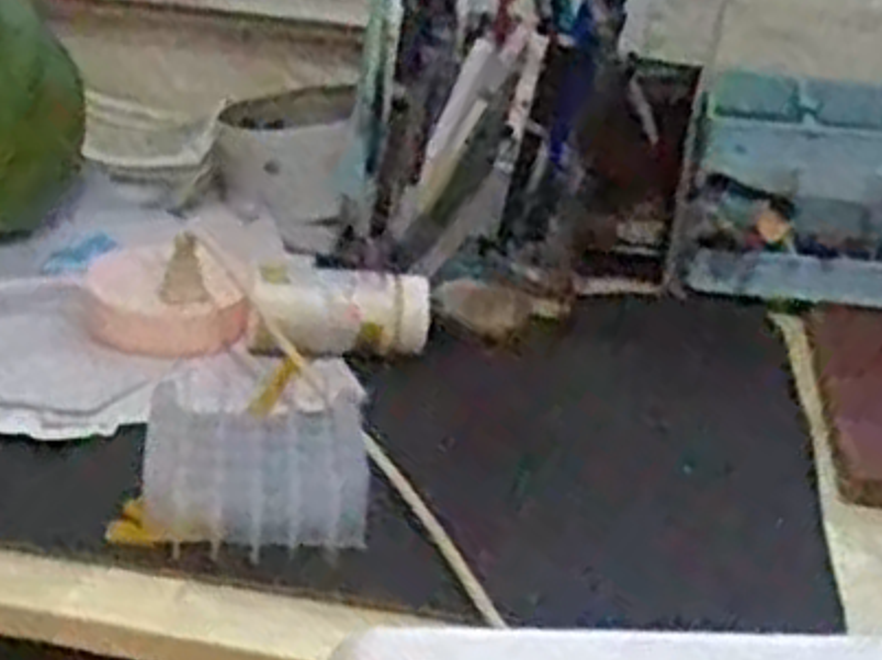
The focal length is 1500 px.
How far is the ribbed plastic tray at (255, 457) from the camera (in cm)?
73.4
